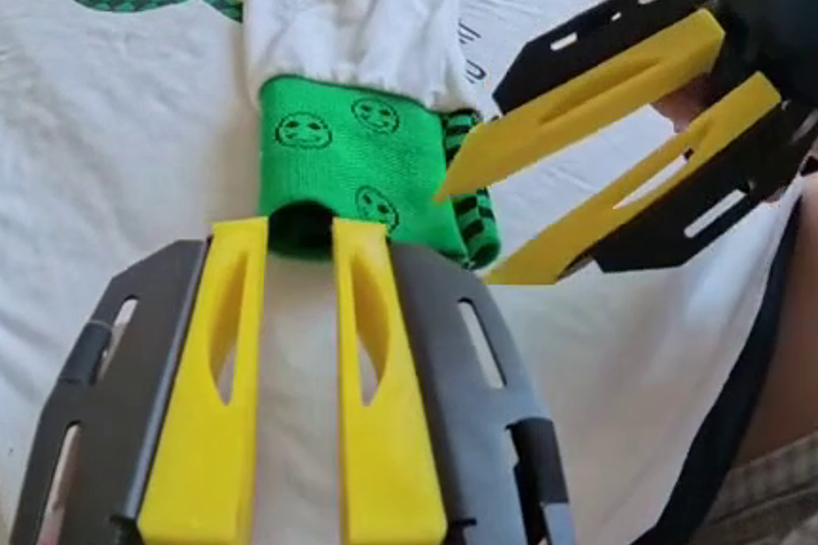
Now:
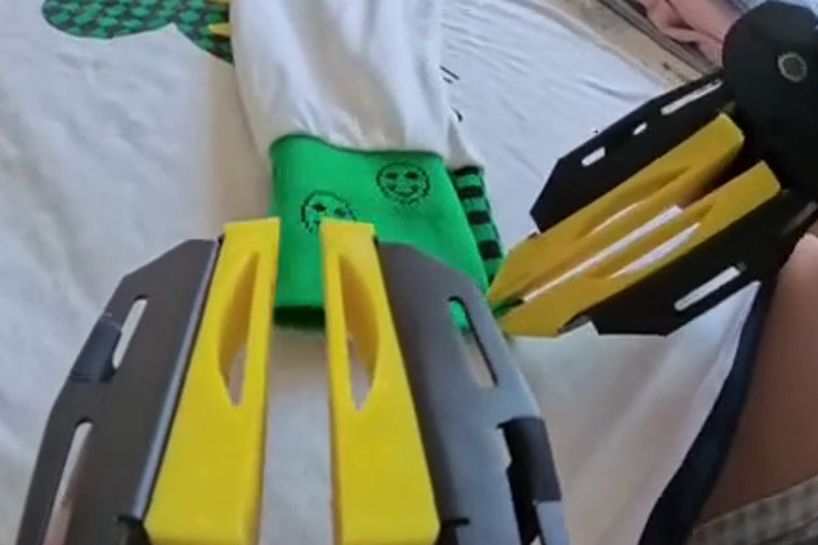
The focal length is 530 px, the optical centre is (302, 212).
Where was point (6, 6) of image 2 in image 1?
out of view
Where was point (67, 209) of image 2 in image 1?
[111, 172]
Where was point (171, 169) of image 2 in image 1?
[209, 131]
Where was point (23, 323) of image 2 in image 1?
[77, 280]
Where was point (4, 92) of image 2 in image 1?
[39, 67]
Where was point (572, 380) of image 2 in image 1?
[605, 316]
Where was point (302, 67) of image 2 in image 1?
[322, 33]
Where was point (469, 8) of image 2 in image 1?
out of view
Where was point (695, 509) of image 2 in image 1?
[728, 446]
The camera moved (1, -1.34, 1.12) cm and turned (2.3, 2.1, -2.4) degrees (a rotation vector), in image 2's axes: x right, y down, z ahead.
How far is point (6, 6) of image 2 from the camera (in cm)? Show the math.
Same point in image 1: out of view, so can't triangulate
Estimated depth ~ 40.5 cm
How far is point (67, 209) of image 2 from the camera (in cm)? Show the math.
Same point in image 1: (111, 172)
Lens distortion: too large to triangulate
Estimated depth ~ 26.4 cm
